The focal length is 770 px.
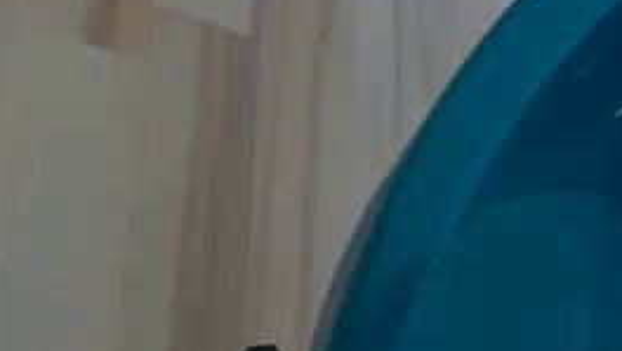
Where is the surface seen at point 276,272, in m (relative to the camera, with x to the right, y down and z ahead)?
(-0.013, 0.035, 0.274)

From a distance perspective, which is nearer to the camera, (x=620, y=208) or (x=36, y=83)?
(x=620, y=208)

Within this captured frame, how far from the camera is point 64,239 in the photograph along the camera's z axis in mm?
234

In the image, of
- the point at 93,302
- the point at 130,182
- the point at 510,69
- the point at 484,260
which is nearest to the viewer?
the point at 510,69

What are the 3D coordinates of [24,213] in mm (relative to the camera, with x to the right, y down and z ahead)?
(-88, 11, 229)

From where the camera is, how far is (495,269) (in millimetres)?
125

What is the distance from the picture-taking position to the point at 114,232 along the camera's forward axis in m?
0.244

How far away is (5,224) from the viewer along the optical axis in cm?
22.5

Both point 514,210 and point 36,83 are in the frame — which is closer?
point 514,210

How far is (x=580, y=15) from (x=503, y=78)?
0.012 meters

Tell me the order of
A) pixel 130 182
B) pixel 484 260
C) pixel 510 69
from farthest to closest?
pixel 130 182 → pixel 484 260 → pixel 510 69

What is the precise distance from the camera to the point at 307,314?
0.275 metres

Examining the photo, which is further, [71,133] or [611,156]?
[71,133]

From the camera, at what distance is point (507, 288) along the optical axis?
0.126 m

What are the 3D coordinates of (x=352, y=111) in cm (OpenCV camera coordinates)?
(1.6, -2.5, 32.1)

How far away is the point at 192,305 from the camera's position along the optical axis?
0.823ft

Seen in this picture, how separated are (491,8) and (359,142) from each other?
12.4 cm

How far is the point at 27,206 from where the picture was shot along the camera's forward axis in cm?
23.0

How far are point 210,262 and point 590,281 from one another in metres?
0.150

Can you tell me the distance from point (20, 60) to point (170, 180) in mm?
63

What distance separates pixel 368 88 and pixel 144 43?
100 millimetres

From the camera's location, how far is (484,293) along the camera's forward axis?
12.4cm
